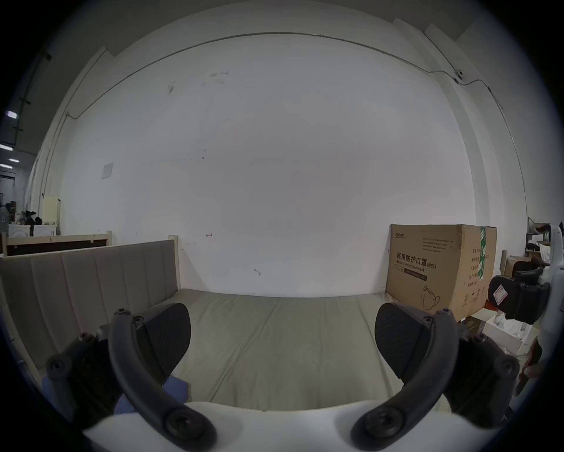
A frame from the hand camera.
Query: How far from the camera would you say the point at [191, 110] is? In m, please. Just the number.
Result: 1.051
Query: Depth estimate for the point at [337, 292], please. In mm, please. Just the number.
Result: 1033
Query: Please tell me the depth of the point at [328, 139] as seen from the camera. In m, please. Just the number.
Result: 1.027
